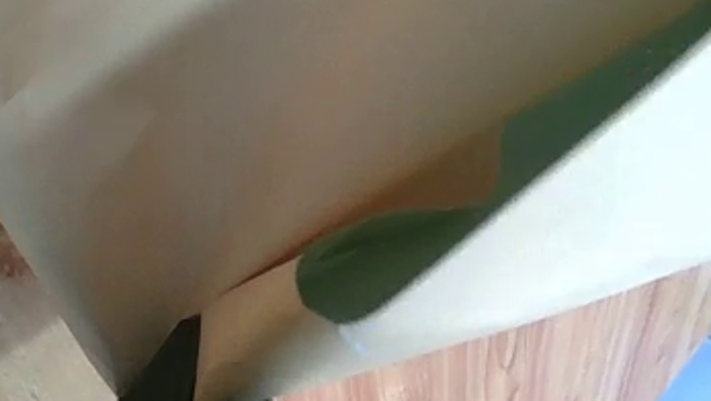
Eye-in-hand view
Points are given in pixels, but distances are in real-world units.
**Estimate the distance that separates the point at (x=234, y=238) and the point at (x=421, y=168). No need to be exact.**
roughly 33 mm

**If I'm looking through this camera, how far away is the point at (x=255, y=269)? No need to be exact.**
roughly 142 mm

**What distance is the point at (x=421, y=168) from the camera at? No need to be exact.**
roughly 131 mm

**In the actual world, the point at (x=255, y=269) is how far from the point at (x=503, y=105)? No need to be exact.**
roughly 47 mm

